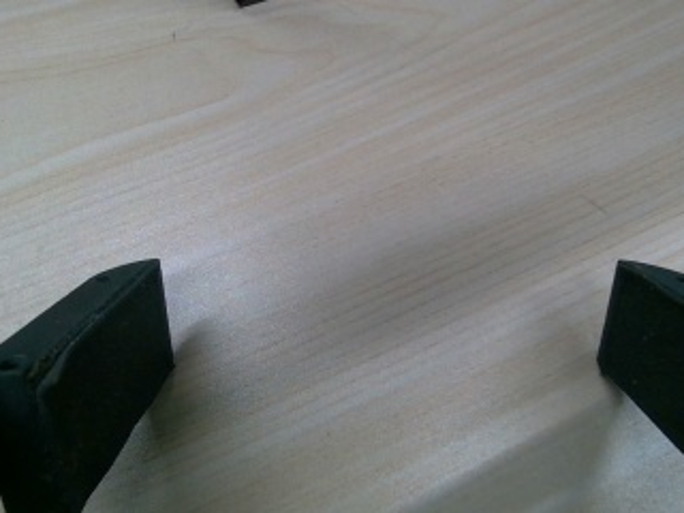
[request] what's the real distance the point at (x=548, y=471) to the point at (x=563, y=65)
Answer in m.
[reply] approximately 0.114 meters
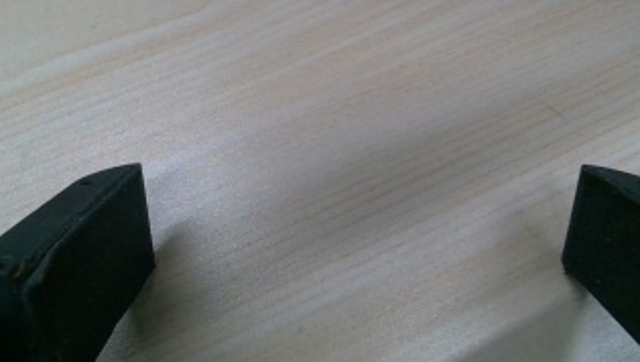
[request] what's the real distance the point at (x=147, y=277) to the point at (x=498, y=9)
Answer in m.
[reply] approximately 0.122 meters
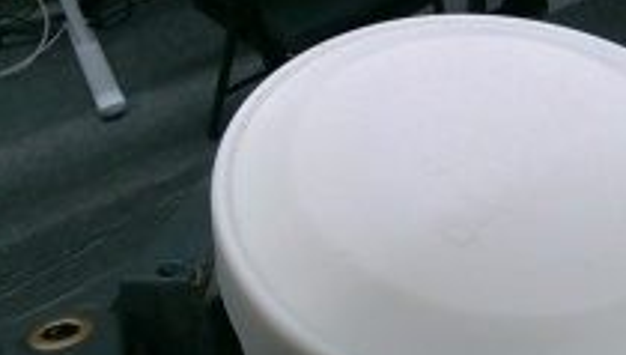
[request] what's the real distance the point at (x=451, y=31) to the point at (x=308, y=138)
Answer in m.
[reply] approximately 0.028 meters
